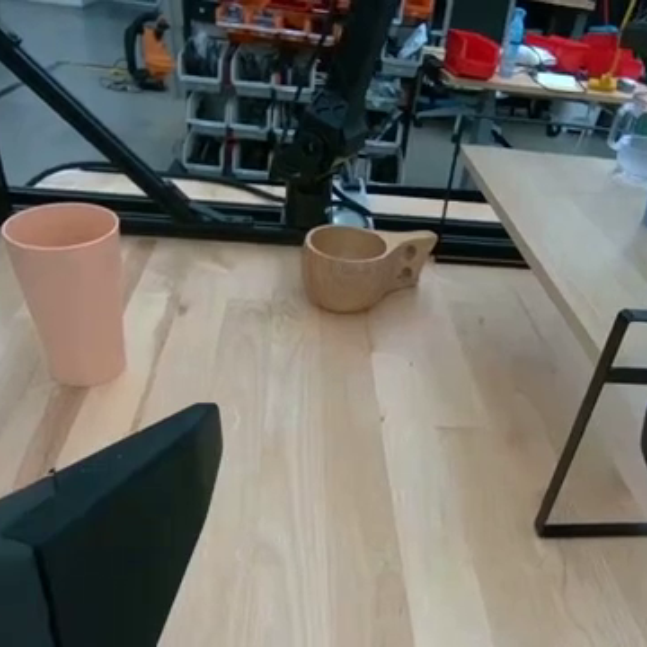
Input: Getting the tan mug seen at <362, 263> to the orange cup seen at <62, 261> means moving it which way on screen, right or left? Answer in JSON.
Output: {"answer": "left"}
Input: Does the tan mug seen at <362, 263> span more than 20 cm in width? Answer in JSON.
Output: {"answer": false}
